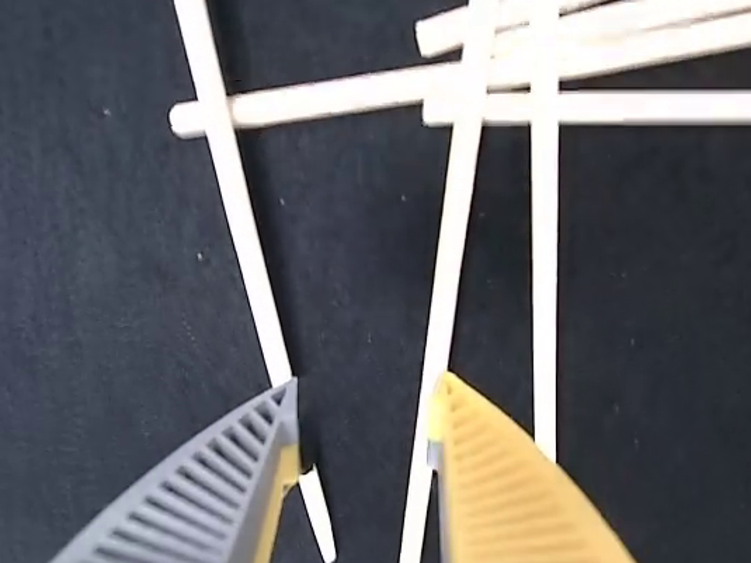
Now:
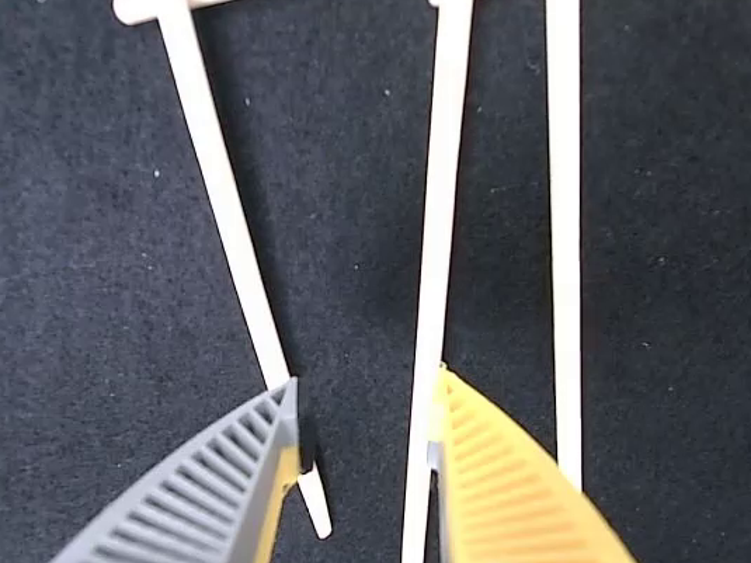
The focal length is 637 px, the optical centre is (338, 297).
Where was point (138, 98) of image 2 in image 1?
[185, 192]
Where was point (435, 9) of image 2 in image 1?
[446, 127]
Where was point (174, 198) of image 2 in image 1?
[212, 274]
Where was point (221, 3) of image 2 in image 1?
[261, 116]
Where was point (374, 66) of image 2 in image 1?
[391, 172]
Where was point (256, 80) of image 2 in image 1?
[289, 180]
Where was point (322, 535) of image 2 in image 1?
[328, 560]
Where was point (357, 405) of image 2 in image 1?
[364, 450]
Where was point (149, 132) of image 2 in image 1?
[193, 219]
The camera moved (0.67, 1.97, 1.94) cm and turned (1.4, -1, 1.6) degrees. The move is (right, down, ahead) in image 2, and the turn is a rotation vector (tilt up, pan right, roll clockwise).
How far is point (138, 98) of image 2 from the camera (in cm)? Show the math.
In image 1: (185, 192)
Lens distortion: small
Without the rotation = (185, 192) rotated by (-1.4, 1, -1.6) degrees = (195, 212)
Disparity in y = 212 - 98 = 114 px
Pixels from centre = 212 - 297 = -85 px
Depth = (focal length * move down - pixels from centre * move ahead) / disparity = (637 * 1.97 - (-85) * 1.94) / 114 = (1254.89 - (-164.9)) / 114 = 1419.79 / 114 = 12.5 cm
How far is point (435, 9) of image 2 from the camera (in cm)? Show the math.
In image 1: (446, 127)
Lens distortion: small
Without the rotation = (446, 127) rotated by (-1.4, 1, -1.6) degrees = (452, 140)
Disparity in y = 140 - 9 = 131 px
Pixels from centre = 140 - 297 = -157 px
Depth = (focal length * move down - pixels from centre * move ahead) / disparity = (637 * 1.97 - (-157) * 1.94) / 131 = (1254.89 - (-304.58)) / 131 = 1559.47 / 131 = 11.9 cm
